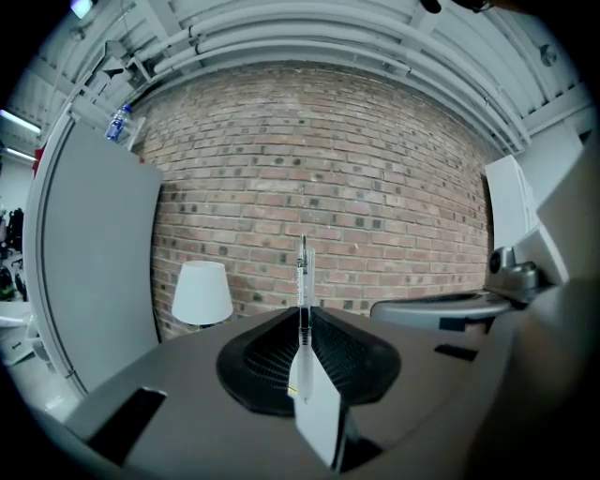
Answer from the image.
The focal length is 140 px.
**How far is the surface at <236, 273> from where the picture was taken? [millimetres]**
549

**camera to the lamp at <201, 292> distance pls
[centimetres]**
36.6

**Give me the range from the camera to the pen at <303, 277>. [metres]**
0.115

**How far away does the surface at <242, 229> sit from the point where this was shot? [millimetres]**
557

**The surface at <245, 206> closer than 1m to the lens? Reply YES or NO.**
YES

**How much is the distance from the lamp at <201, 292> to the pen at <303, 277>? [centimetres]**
42.2

